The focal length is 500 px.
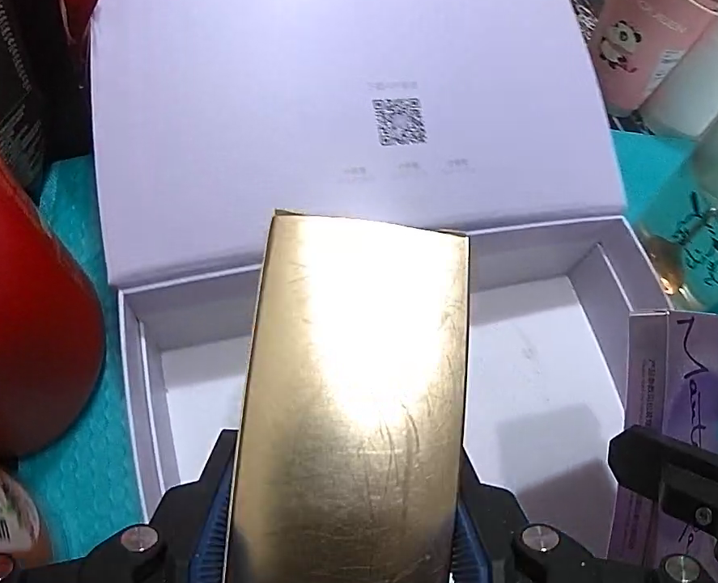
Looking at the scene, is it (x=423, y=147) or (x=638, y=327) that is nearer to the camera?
(x=638, y=327)

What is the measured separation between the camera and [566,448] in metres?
0.209

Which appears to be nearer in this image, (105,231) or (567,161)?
(105,231)

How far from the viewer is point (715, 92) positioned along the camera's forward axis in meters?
0.304

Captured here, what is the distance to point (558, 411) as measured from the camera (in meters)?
0.217

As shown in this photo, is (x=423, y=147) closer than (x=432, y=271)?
No

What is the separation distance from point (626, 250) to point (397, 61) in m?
0.135

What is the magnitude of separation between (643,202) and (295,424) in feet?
0.985

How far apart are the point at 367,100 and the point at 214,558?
15.7 centimetres

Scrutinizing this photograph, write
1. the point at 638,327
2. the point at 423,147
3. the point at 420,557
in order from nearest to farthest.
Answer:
the point at 420,557 < the point at 638,327 < the point at 423,147

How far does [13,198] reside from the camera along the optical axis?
0.411ft

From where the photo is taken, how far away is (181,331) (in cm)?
18.6

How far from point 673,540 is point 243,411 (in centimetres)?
13.0

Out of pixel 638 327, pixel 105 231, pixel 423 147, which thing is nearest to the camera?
pixel 638 327

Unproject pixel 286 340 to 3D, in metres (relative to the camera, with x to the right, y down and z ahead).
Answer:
(-0.014, 0.010, 0.096)

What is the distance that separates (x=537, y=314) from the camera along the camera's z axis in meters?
0.239

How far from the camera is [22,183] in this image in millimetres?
199

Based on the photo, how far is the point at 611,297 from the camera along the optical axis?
0.225m

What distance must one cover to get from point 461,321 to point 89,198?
8.38 inches

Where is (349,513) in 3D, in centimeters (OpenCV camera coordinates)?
(-0.2, 4.2, 8.8)

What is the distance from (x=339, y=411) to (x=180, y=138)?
0.115 m

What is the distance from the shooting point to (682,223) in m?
0.218

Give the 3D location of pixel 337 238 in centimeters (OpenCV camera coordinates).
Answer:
(-0.4, -1.1, 10.3)
